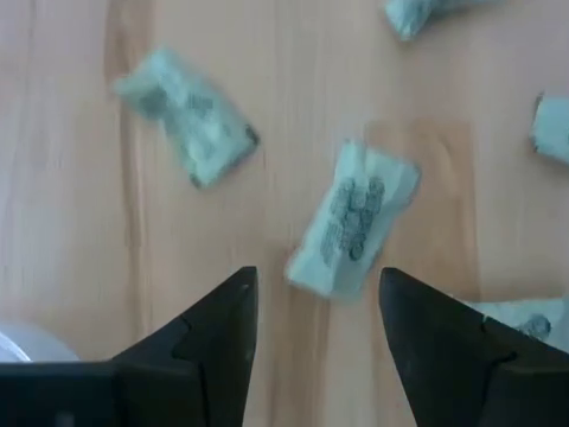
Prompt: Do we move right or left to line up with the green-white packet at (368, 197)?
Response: Easy: right.

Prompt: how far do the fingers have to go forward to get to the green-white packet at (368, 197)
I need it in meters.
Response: 0.052 m more.

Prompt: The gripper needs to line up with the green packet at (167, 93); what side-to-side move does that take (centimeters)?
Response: That's 5.9 cm to the left.

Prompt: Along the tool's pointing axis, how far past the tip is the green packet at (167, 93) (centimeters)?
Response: The green packet at (167, 93): 7.0 cm.

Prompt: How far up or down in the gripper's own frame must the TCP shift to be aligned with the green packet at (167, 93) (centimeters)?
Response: It's 4.9 cm up in the gripper's frame.

